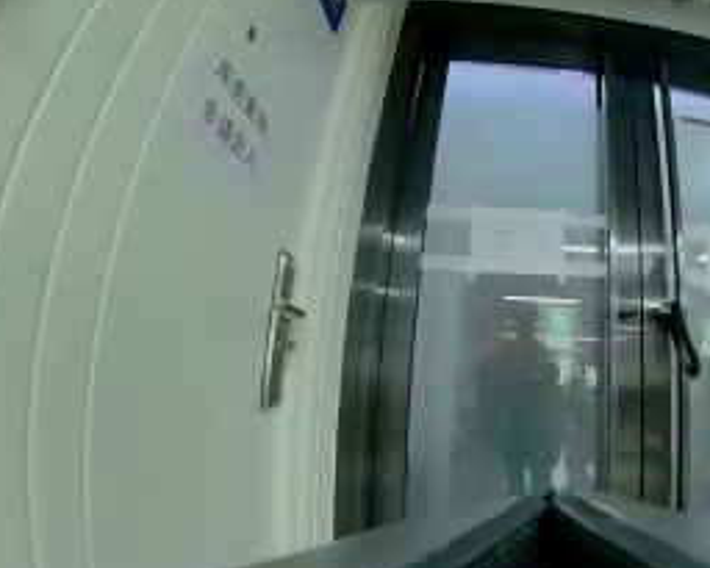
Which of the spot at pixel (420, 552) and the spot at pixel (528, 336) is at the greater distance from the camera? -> The more distant is the spot at pixel (528, 336).
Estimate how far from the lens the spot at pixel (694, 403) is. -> Looks like 101.5 centimetres.
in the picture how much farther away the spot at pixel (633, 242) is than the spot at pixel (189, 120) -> by 53.3 centimetres
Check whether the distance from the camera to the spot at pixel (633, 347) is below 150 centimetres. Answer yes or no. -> Yes.
